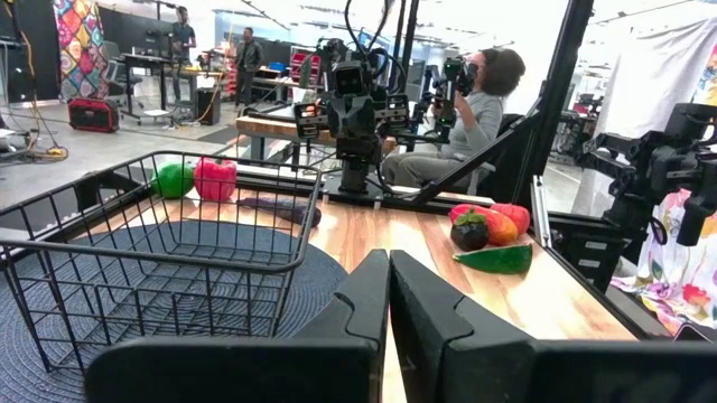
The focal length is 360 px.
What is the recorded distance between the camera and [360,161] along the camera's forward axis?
2.472 ft

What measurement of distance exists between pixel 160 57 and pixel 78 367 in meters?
5.175

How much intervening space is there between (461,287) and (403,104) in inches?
11.67

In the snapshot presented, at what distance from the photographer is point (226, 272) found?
0.456 m

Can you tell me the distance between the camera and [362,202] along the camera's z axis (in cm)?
75.9

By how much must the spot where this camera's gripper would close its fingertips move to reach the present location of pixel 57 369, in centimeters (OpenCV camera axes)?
(-25.4, 11.4, 17.9)

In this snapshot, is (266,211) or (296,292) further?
(266,211)

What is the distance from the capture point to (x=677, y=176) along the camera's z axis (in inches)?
26.38

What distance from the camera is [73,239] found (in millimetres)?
476

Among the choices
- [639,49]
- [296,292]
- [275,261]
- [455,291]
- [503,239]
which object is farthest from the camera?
[639,49]

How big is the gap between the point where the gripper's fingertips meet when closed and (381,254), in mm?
11

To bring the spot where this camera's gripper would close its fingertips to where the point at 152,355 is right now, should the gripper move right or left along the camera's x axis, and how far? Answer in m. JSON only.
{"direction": "left", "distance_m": 0.030}

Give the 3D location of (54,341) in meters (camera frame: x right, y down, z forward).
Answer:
(-0.266, 0.119, 0.311)

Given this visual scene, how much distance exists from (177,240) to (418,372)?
0.522 meters

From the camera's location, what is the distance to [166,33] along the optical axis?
4.446 meters

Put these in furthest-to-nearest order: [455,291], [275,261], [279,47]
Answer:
1. [279,47]
2. [275,261]
3. [455,291]

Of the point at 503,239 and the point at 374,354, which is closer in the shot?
the point at 374,354

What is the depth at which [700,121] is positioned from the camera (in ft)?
2.186

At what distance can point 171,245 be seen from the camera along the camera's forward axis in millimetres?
502

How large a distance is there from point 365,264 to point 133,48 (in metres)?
5.541

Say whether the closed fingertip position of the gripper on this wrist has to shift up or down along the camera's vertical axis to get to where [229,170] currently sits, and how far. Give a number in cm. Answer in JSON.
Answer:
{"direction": "up", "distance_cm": 8.2}

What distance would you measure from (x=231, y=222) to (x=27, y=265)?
0.833ft

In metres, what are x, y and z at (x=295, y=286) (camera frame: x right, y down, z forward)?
(-0.081, 0.101, 0.451)

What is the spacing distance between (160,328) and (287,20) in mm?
4758

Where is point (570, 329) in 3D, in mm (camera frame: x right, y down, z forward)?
(255, 152, 436)

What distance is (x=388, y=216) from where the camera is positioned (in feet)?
2.371
